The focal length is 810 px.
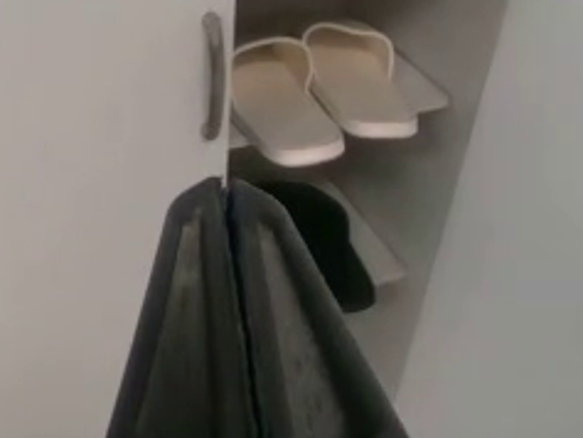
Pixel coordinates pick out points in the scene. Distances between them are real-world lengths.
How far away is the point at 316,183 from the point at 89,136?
0.437 meters

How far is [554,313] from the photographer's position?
0.786 meters

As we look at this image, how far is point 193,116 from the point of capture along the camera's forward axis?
61.1 cm

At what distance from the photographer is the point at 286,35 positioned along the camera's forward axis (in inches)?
34.21

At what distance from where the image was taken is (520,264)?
803mm

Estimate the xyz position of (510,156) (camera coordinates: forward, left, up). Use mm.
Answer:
(772, -194, 56)

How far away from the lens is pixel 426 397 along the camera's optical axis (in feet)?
3.206

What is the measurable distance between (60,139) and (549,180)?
0.431 meters

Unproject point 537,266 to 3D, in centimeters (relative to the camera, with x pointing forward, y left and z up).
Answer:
(78.5, -22.2, -4.5)

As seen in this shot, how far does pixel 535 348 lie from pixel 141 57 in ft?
1.606

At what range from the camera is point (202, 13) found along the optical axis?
55.0 centimetres

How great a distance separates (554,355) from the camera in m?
0.801

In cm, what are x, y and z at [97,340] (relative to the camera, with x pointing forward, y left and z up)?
(74.0, 18.4, -11.5)

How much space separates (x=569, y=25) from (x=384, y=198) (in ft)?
0.991

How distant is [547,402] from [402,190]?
259mm

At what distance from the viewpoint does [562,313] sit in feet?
2.562

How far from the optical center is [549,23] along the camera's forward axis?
700 mm

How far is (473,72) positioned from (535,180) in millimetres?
114
